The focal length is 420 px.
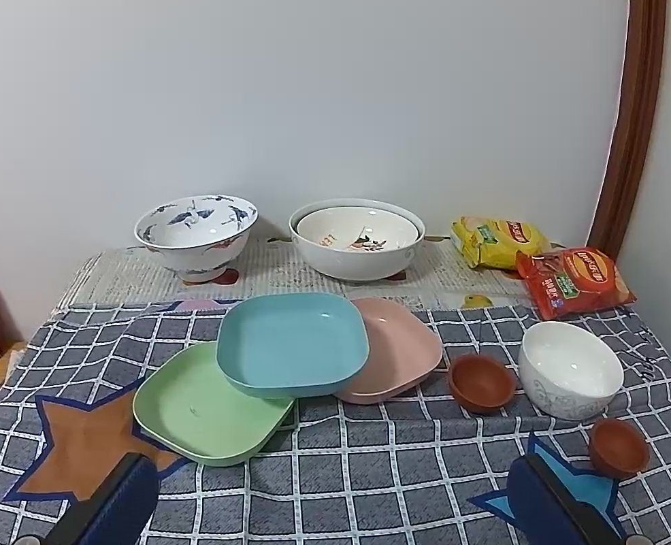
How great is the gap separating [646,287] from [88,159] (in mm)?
1048

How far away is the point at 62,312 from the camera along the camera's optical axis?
0.49 metres

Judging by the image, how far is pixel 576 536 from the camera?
0.06 metres

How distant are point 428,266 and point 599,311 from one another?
0.29 meters

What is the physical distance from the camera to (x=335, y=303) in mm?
448

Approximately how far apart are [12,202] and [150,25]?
1.322ft

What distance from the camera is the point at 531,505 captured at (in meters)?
0.09

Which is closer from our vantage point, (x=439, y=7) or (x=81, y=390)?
(x=81, y=390)

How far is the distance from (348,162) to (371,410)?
428 mm

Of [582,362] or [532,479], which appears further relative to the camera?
[582,362]

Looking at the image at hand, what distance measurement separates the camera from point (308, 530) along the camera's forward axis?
27.6 centimetres

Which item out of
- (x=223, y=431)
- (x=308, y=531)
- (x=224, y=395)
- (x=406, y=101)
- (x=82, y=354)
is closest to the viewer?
(x=308, y=531)

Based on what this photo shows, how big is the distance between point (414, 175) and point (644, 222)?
0.48 metres

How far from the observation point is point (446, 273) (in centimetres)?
63.1

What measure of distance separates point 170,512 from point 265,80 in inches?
23.06

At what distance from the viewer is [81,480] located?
0.29 metres

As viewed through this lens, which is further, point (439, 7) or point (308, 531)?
point (439, 7)

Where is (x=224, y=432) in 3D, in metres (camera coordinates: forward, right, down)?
(0.354, -0.102, 0.144)

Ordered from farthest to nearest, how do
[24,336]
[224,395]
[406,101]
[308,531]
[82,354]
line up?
[24,336]
[406,101]
[82,354]
[224,395]
[308,531]

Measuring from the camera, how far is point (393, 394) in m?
0.39

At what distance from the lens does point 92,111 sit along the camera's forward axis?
57.0 cm

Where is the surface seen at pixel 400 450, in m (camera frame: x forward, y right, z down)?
(0.343, 0.058, 0.155)

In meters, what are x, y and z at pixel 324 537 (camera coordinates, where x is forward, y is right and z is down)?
(0.271, -0.008, 0.199)
